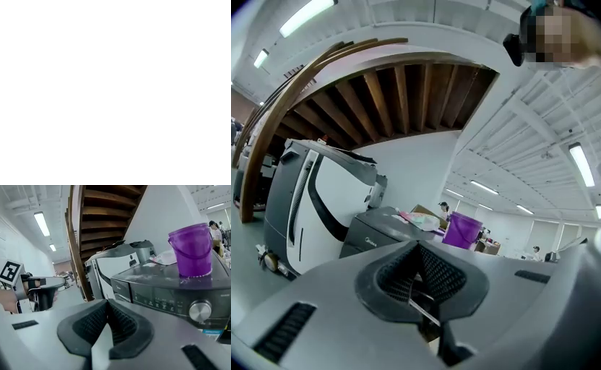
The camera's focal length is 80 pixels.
**What's the distance to the surface at [59, 252] from the camera position? Round it. Tell me briefly.**
Depth: 3.69 m.

**what is distance of the surface at [152, 279] to the camera
Round it. Tell me briefly.**
Close to 0.32 m.

**Tell me the distance from the camera to the surface at [82, 223]. Round it. Tell me briefly.**
1.11 m from the camera.

**Determine whether the surface at [122, 213] is located at a distance greater than 0.5 m from the camera. True or false?**
true

